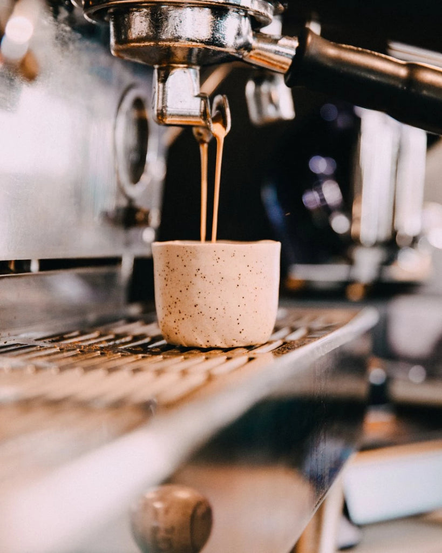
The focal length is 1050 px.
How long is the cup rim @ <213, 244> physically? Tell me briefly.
It comes to about 6.3 cm.
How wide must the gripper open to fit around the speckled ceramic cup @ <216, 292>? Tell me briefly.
My estimate is 6.0 cm.
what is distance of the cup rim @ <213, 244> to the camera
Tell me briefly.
Around 50.3 cm.
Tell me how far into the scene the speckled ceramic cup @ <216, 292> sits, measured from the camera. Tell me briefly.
Approximately 50.3 cm.
